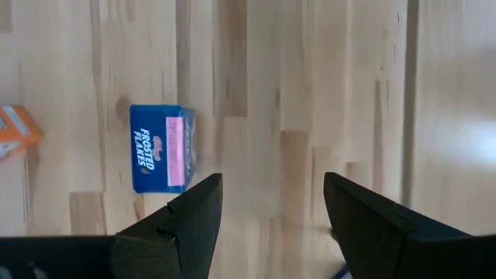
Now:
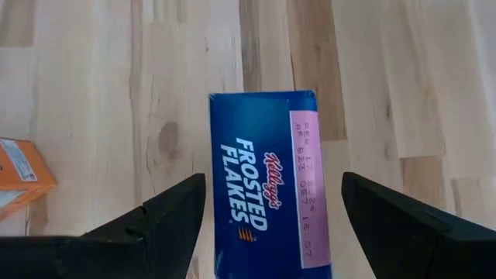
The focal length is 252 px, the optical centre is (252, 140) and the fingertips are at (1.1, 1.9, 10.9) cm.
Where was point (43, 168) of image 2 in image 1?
[32, 124]
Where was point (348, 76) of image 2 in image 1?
[253, 71]
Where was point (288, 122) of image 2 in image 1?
[165, 122]
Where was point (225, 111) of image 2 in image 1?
[136, 116]
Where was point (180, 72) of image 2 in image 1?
[130, 61]
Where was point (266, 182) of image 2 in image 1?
[153, 149]
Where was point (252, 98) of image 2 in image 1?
[151, 108]
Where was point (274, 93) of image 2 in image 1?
[161, 107]
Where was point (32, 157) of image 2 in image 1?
[25, 117]
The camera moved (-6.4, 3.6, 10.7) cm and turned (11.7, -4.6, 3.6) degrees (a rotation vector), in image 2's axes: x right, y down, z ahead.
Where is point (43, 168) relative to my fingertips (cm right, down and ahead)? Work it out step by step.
Same point in image 1: (32, 124)
Lens distortion: small, but the shift is too small to rely on once the turn is undone
Estimated depth: about 19.8 cm
Right of the camera: about -16.8 cm
Down from the camera: about 2.2 cm
From the fingertips = (right, down, depth) - fingertips = (-16.8, 2.2, 19.8) - (1.1, 1.9, 10.9) = (-17.9, 0.3, 8.9) cm
Would closing now pinch that exact spot? no
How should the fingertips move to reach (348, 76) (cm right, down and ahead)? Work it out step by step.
Same point in image 1: (253, 71)
Lens distortion: small
With the camera's turn undone = (253, 71) rotated by (-11.7, 4.6, -3.6) degrees = (270, 123)
Disparity in x = 270 - 348 = -78 px
Pixels from centre = 270 - 252 = 18 px
Depth = (focal length * move right - pixels from centre * move ahead) / disparity = (252 * (-6.4) - 18 * 10.7) / (-78) = (-1612.8 - 192.6) / (-78) = -1805.4 / (-78) = 23.1 cm
Right of the camera = (x - centre x) * depth / focal length = (348 - 252) * 23.1 / 252 = 8.8 cm
Down from the camera = (y - centre y) * depth / focal length = (76 - 140) * 23.1 / 252 = -5.9 cm
From the fingertips = (right, down, depth) - fingertips = (8.8, -5.9, 23.1) - (1.1, 1.9, 10.9) = (7.7, -7.8, 12.2) cm
Would closing now pinch that exact spot? no
